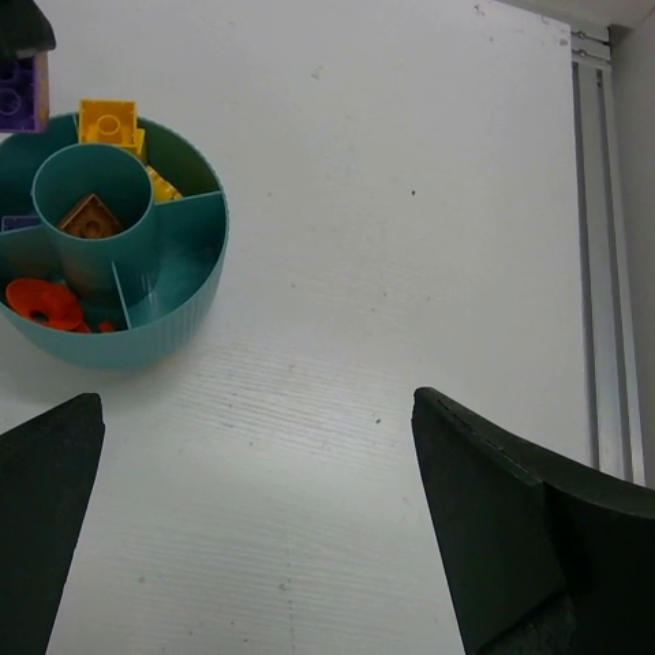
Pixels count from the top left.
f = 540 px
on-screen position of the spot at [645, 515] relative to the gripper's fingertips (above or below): Below
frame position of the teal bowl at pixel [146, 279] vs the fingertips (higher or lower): Higher
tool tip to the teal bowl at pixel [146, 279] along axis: 16 cm
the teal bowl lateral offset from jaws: Left 8 cm
